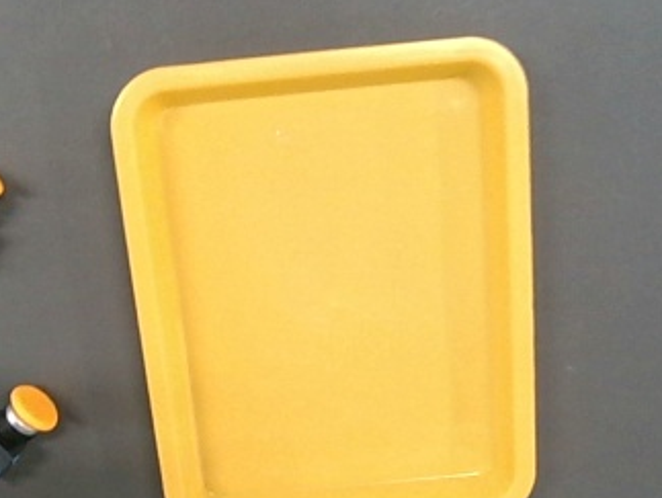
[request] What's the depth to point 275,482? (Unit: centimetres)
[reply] Depth: 58 centimetres.
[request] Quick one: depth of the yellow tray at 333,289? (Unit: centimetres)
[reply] Depth: 56 centimetres.
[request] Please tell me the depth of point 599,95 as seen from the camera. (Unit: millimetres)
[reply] I'd say 552 millimetres.
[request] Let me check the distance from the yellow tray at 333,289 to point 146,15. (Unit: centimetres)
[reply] They're about 22 centimetres apart.
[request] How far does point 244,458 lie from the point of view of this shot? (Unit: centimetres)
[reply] Estimated at 58 centimetres.
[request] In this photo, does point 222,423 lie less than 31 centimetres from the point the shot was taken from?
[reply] no
